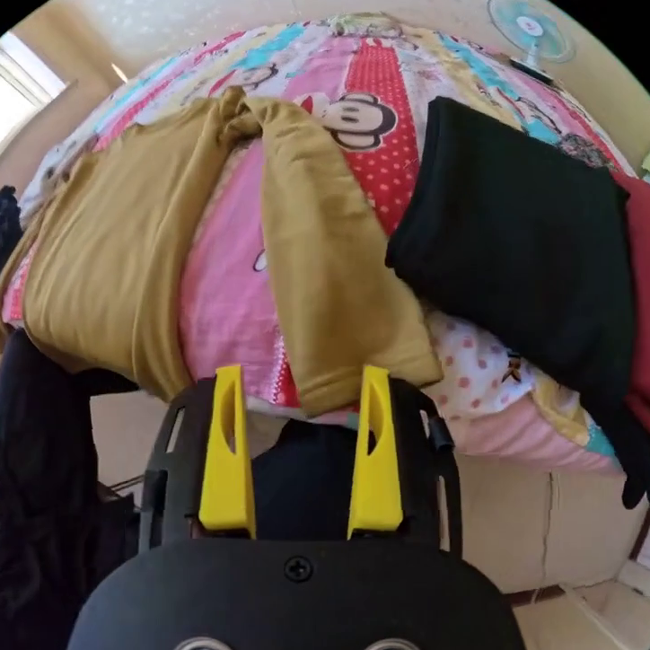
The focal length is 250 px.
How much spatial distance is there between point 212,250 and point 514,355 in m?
0.261

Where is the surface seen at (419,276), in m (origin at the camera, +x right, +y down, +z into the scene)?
(0.057, -0.031, 0.149)

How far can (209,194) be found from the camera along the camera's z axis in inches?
9.78

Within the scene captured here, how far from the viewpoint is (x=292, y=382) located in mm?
171

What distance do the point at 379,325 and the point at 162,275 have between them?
187 millimetres

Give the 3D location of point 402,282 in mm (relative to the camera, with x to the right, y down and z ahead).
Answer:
(52, -29, 166)

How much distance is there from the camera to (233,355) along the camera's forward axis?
18.0 centimetres

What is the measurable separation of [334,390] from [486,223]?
0.147 m

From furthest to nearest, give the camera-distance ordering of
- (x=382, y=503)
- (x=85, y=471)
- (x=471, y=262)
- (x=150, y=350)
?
(x=85, y=471) > (x=150, y=350) > (x=471, y=262) > (x=382, y=503)

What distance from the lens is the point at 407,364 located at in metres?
0.150

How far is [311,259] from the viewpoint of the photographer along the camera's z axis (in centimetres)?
17.3

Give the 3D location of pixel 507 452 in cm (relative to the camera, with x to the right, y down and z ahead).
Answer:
(15.7, 9.7, 16.1)

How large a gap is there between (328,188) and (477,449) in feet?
0.803

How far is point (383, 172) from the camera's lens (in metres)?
0.234

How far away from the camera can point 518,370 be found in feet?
0.514

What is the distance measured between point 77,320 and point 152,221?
0.493ft

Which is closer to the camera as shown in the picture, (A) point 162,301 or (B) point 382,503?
(B) point 382,503

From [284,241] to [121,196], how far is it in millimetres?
300

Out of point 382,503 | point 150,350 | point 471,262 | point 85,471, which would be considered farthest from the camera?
point 85,471

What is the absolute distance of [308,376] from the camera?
152 millimetres

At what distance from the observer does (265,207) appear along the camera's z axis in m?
0.211

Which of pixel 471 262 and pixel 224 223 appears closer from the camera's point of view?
pixel 471 262

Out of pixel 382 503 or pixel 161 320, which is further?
pixel 161 320
